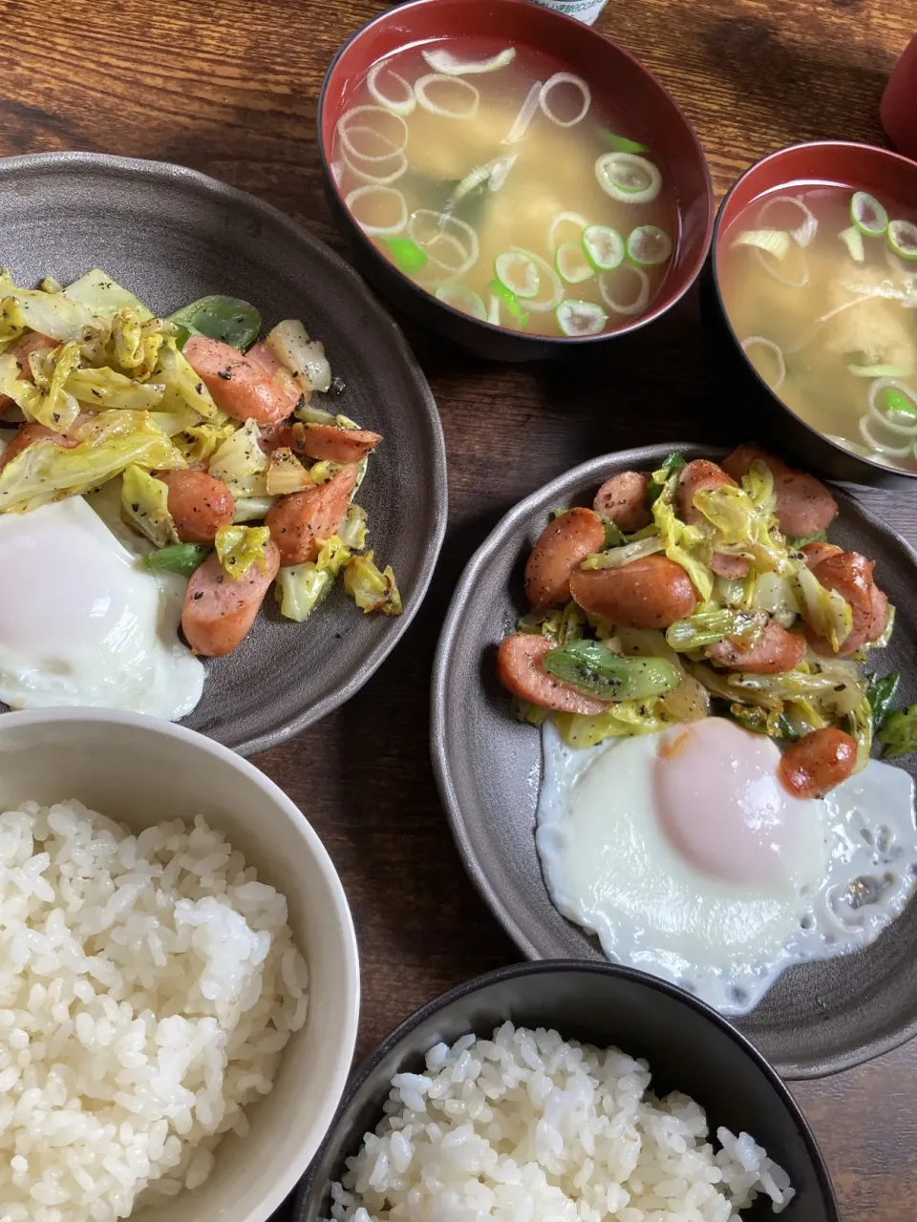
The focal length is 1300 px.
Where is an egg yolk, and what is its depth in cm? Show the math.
Location: (725, 802)
Endpoints: (677, 727), (776, 876)
Size in the image = √((776 - 677)² + (876 - 727)²) = 179 px
True size ≈ 4.8 cm
Distance = focal length × true size / size in the image = 1300 × 4.8 / 179 = 34.9 cm
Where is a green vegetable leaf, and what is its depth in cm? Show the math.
Location: (610, 671)
Endpoints: (543, 659), (677, 684)
Size in the image = √((677 - 543)² + (684 - 659)²) = 136 px
True size ≈ 3.6 cm
Distance = focal length × true size / size in the image = 1300 × 3.6 / 136 = 34.4 cm
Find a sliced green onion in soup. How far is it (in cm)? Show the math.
Location: (467, 66)
Endpoints: (427, 61), (515, 57)
Size in the image = √((515 - 427)² + (61 - 57)²) = 88 px
True size ≈ 2.6 cm
Distance = focal length × true size / size in the image = 1300 × 2.6 / 88 = 38.4 cm
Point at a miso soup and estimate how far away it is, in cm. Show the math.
Location: (507, 187)
Endpoints: (356, 94), (662, 280)
Size in the image = √((662 - 356)² + (280 - 94)²) = 358 px
True size ≈ 10.6 cm
Distance = focal length × true size / size in the image = 1300 × 10.6 / 358 = 38.5 cm
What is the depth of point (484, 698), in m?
0.345
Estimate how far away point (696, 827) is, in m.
0.347
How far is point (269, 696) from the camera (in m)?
0.329
